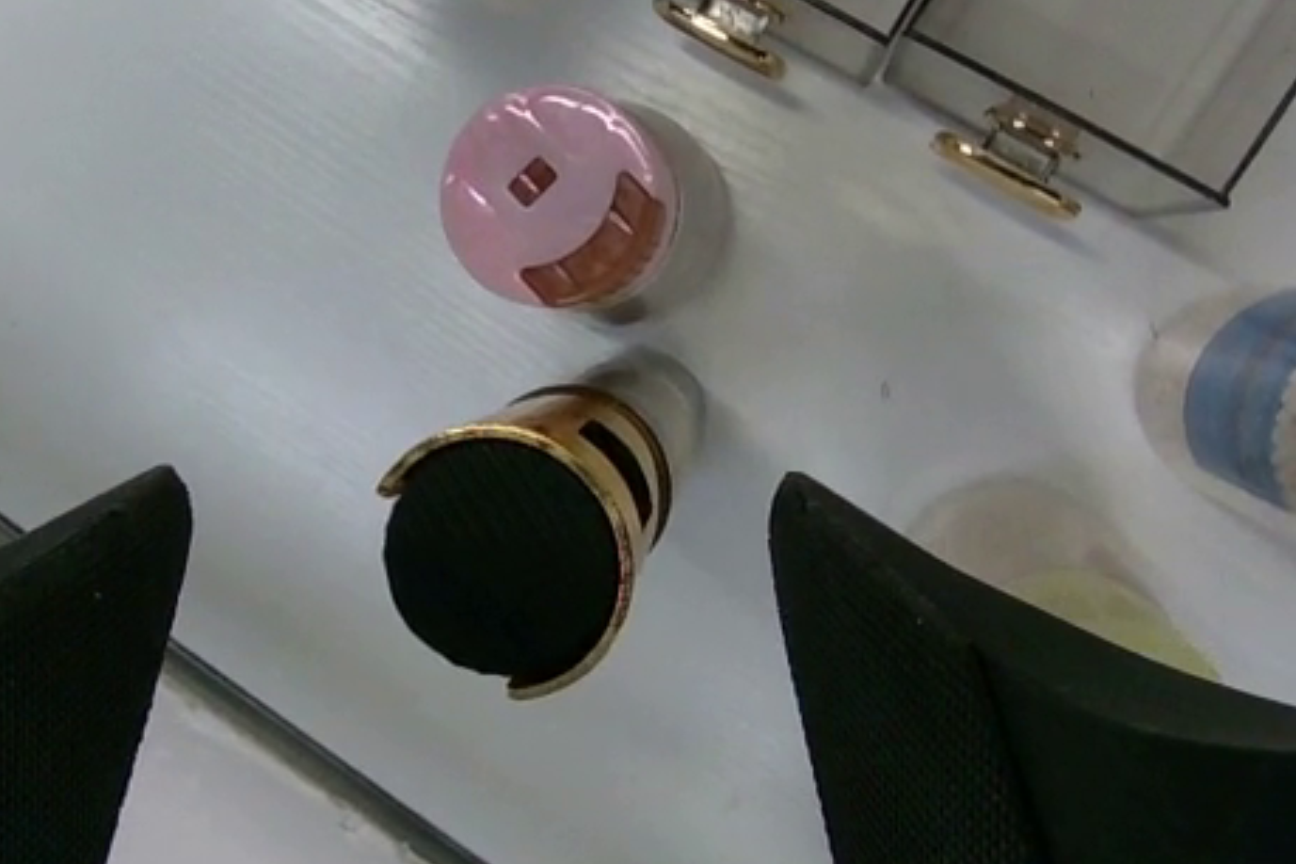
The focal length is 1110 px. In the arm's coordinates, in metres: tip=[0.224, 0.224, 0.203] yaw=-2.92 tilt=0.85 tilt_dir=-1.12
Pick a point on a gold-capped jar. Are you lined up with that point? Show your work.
Gold-capped jar: pixel (509, 566)
Going straight down, the gripper lands at: (510, 473)
Offset right in the image ≈ 0.000 m
Offset up in the image ≈ -0.014 m
Image right, in the arm's axes = (cos(yaw), sin(yaw)) = (cos(-2.92), sin(-2.92)) = (-0.976, -0.220)
Image up, in the arm's axes = (-sin(yaw), cos(yaw)) = (0.220, -0.976)
Move = offset right × image right + offset up × image up = 0.000 × (-0.976, -0.220) + (-0.014) × (0.220, -0.976) = (-0.003, 0.014) m
New position = tip + move = (0.224, 0.224) + (-0.003, 0.014) = (0.221, 0.238) m
Length of the move = √((-0.003)² + 0.014²) = 0.014 m
Lined up (within 0.02 m)? 0.014 < 0.02, so yes
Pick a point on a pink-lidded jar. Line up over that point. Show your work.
Pink-lidded jar: pixel (557, 196)
Going straight down, the gripper lands at: (510, 473)
Offset right in the image ≈ -0.008 m (measured in the arm's xy plane; from this camera angle, the point appears right of the landing spot)
Offset up in the image ≈ 0.047 m
Image right, in the arm's axes = (cos(yaw), sin(yaw)) = (cos(-2.92), sin(-2.92)) = (-0.976, -0.220)
Image up, in the arm's axes = (-sin(yaw), cos(yaw)) = (0.220, -0.976)
Move = offset right × image right + offset up × image up = -0.008 × (-0.976, -0.220) + 0.047 × (0.220, -0.976) = (0.018, -0.044) m
New position = tip + move = (0.224, 0.224) + (0.018, -0.044) = (0.242, 0.180) m
Length of the move = √(0.018² + (-0.044)²) = 0.048 m
Lined up before moving (within 0.02 m)? 0.048 ≥ 0.02, so no
